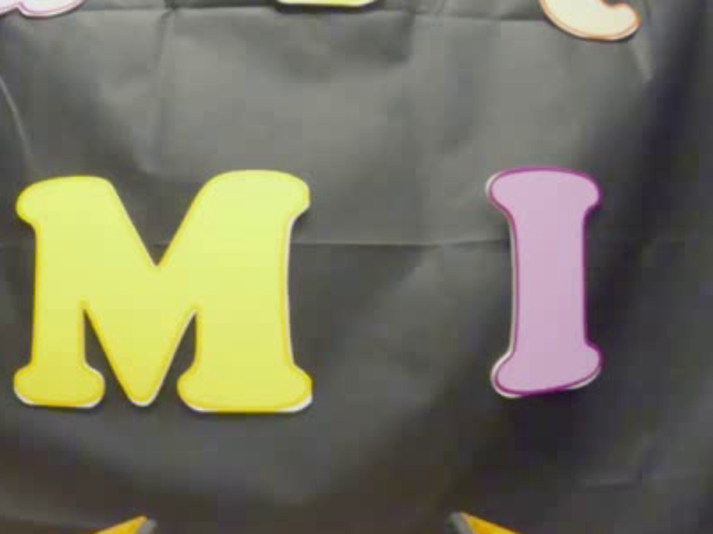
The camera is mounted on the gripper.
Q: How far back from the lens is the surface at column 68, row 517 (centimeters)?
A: approximately 59.2 cm
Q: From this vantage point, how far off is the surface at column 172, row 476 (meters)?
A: approximately 0.628 m
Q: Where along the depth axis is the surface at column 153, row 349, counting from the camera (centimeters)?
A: approximately 67.1 cm
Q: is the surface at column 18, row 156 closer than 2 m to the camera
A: yes
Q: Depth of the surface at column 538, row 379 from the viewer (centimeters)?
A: approximately 69.5 cm
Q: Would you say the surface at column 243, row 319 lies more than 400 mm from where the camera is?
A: yes
